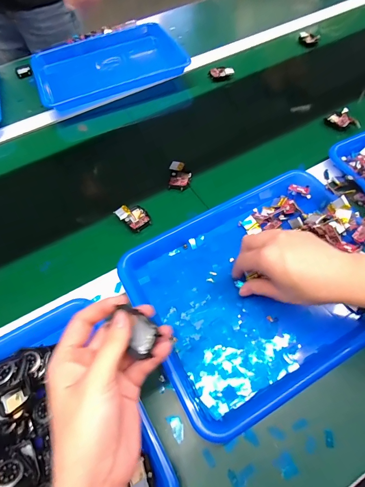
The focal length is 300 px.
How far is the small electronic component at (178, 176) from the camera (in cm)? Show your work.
Edge pixels: (180, 161), (180, 191)
Actual size ≈ 5.1 cm
Size in pixels = 191 - 161 = 30 px
Depth = focal length * actual size / size in pixels = 300 * 5.1 / 30 = 51.0 cm
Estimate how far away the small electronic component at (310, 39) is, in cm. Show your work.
Edge pixels: (298, 38), (320, 38)
Actual size ≈ 5.6 cm
Size in pixels = 320 - 298 = 22 px
Depth = focal length * actual size / size in pixels = 300 * 5.6 / 22 = 76.4 cm
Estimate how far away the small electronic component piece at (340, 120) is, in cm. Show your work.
Edge pixels: (323, 121), (359, 121)
Actual size ≈ 6.8 cm
Size in pixels = 359 - 323 = 36 px
Depth = focal length * actual size / size in pixels = 300 * 6.8 / 36 = 56.7 cm
